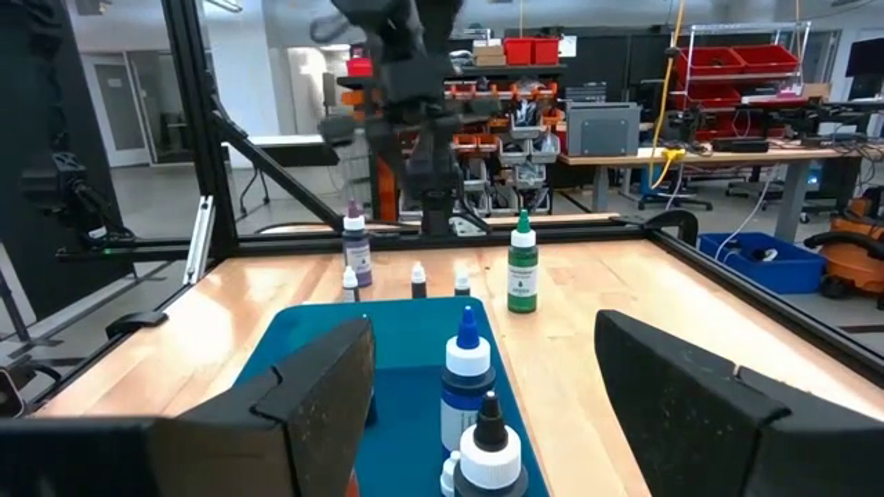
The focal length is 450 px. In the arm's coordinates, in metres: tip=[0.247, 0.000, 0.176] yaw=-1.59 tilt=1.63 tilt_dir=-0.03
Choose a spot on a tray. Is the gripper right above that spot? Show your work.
Tray: at (401, 344)
Spot straight below the gripper: below the picture
Offset right in the picture ≈ -0.057 m
Offset up in the picture ≈ 0.284 m
Picture right, in the arm's axes = (cos(yaw), sin(yaw)) = (cos(-1.59), sin(-1.59)) = (-0.019, -1.000)
Picture up, in the arm's axes = (-sin(yaw), cos(yaw)) = (1.000, -0.019)
Move = offset right × picture right + offset up × picture up = -0.057 × (-0.019, -1.000) + 0.284 × (1.000, -0.019) = (0.285, 0.052) m
Goal = tip + move = (0.247, 0.000) + (0.285, 0.052) = (0.532, 0.052) m
Distance to move = √(0.285² + 0.052²) = 0.290 m
Lined up (within 0.02 m)? 0.290 ≥ 0.02, so no
